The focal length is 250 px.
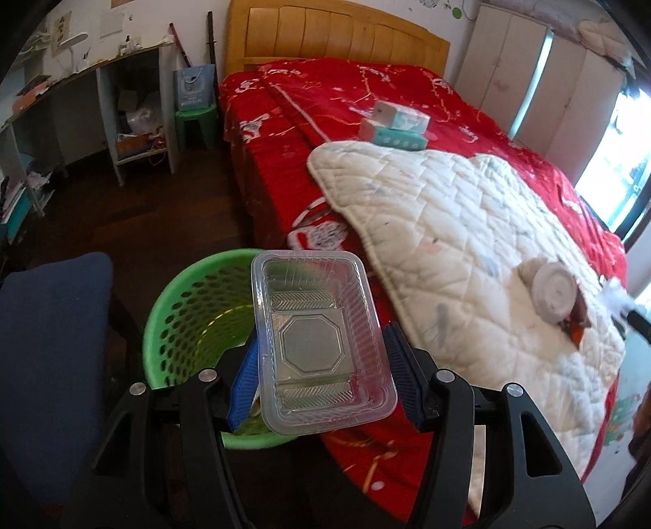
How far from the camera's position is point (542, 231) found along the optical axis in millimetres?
459

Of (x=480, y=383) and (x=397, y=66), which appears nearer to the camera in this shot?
(x=480, y=383)

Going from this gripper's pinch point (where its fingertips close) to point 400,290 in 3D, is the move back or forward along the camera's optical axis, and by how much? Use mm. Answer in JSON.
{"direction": "forward", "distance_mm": 159}

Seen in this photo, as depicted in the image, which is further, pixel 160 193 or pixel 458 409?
pixel 160 193

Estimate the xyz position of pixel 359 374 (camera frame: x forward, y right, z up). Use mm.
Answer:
(109, 15, -52)

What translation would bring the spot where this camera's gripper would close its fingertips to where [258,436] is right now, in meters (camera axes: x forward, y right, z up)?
(0.088, -0.074, -0.153)

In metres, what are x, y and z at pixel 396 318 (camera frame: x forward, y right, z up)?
(0.300, 0.085, -0.068)

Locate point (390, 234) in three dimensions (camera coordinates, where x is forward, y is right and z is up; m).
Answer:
(0.314, 0.081, 0.036)

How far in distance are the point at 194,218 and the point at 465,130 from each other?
1365mm

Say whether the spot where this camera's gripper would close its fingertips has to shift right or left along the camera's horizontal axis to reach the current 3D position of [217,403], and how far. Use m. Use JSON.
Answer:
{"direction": "left", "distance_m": 0.033}

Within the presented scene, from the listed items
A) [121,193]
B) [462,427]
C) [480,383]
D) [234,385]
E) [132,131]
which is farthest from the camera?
[121,193]

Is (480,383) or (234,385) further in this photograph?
(480,383)

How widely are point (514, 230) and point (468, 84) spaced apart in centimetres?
220.1

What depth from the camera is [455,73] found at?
5.420 feet

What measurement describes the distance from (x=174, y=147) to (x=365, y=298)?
1.51 metres

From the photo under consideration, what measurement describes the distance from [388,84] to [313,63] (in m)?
0.45

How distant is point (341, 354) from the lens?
4.60 inches

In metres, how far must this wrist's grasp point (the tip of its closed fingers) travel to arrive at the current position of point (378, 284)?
0.20

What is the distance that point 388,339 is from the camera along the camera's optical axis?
0.10 m

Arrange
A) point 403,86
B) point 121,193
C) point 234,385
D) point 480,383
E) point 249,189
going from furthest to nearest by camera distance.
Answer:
point 403,86
point 121,193
point 249,189
point 480,383
point 234,385

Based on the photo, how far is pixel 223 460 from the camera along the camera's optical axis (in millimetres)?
39

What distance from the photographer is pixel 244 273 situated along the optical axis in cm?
37.3

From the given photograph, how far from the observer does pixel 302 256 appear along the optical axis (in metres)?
0.13

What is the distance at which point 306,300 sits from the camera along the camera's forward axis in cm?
13.2

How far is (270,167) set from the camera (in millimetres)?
527

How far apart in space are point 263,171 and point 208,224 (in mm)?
591

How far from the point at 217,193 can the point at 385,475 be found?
1234mm
